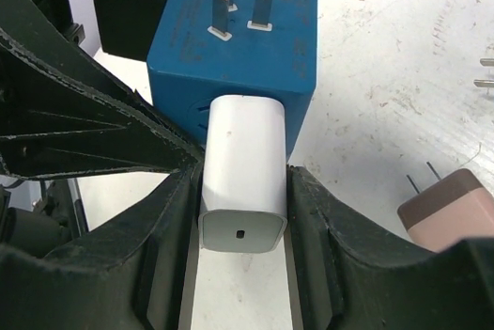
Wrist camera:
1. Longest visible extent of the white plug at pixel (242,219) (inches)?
about 2.1 inches
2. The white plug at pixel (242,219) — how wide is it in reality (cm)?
about 2.5 centimeters
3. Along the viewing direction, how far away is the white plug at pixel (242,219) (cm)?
about 12.1 centimeters
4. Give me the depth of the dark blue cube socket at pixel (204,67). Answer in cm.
about 14.1 centimeters
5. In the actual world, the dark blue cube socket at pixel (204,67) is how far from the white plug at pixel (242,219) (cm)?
about 5.3 centimeters
